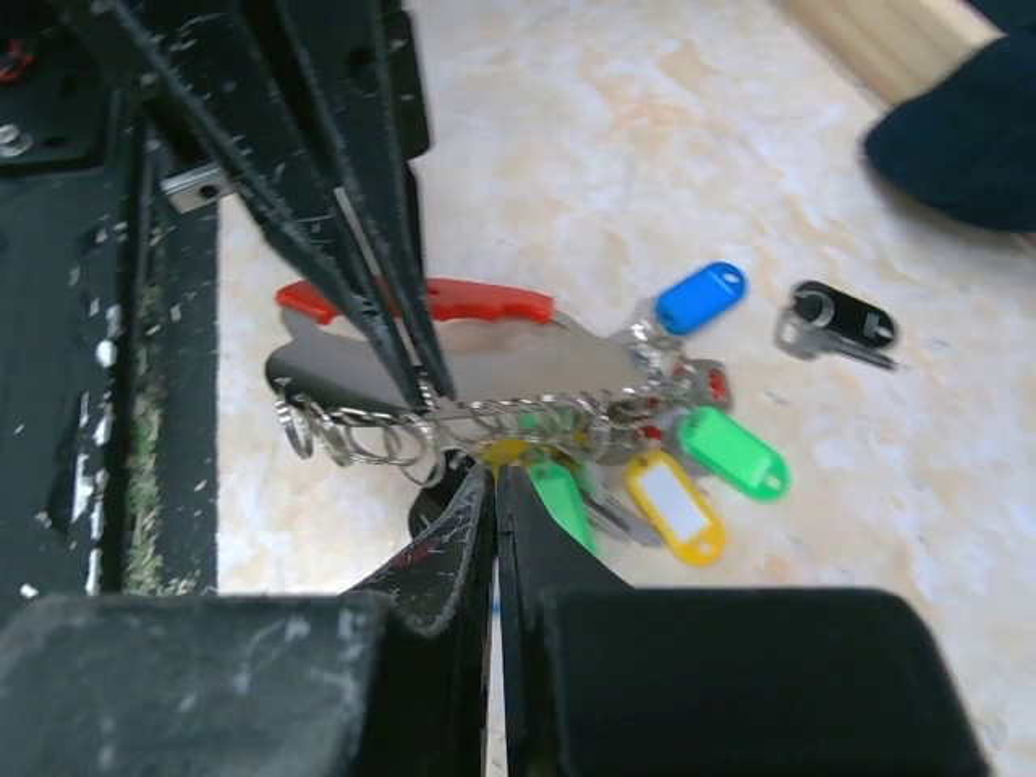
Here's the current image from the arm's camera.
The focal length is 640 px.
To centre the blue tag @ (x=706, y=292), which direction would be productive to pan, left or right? Right.
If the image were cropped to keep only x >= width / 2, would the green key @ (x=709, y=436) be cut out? No.
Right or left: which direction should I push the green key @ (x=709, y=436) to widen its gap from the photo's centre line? Right.
